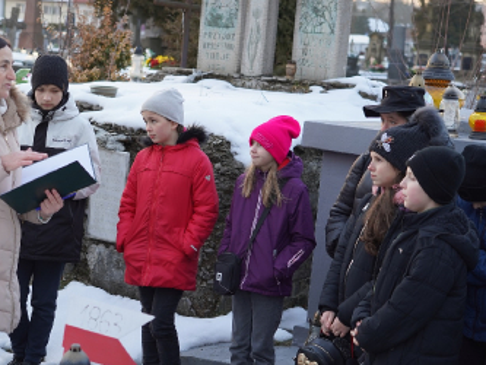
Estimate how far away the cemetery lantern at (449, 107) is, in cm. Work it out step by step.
Endpoints: (452, 85), (451, 133)
Actual span ~ 30.9 cm
Apparent span = sqrt((452 - 451)**2 + (133 - 85)**2) = 48 px
Focal length ~ 850 px
Depth = focal length * actual span / apparent span = 850 * 30.9 / 48 = 547.2 cm
